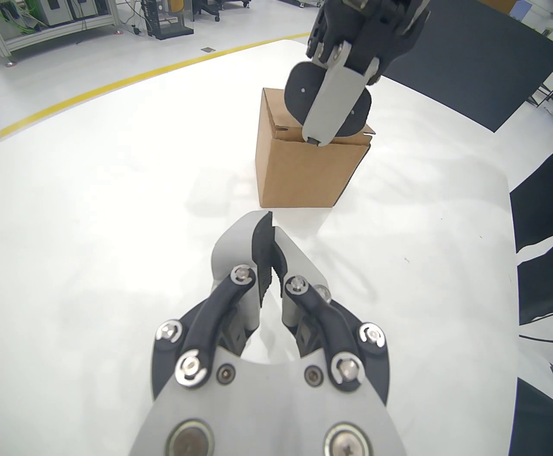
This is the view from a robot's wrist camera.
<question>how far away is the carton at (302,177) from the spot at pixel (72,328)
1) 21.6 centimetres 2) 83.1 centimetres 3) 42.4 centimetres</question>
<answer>1</answer>
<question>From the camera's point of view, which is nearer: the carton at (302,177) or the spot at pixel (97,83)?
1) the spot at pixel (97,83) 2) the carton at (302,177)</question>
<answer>2</answer>
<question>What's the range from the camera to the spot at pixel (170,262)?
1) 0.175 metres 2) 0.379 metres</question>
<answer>1</answer>
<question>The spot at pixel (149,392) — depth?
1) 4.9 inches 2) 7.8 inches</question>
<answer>1</answer>
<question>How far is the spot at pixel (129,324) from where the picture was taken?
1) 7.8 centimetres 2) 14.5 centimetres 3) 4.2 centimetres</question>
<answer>2</answer>
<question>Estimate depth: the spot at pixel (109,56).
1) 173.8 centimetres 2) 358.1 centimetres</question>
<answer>1</answer>
